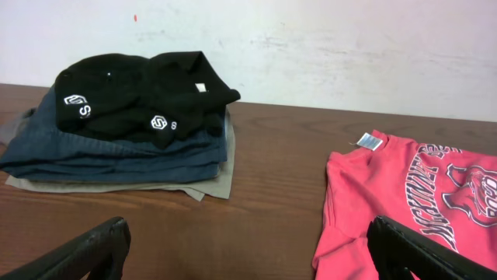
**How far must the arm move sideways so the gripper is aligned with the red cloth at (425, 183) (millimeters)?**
For the red cloth at (425, 183): 279 mm right.

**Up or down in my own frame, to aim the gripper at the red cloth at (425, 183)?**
It's down in the gripper's frame.

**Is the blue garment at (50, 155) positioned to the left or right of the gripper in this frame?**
Hmm, left.

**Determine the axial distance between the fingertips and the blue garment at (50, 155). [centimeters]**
Approx. 17.5 cm.

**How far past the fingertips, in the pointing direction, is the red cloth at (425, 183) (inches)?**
The red cloth at (425, 183) is 10.1 in ahead.

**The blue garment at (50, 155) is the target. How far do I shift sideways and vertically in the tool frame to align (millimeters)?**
Go 225 mm left and 67 mm down.

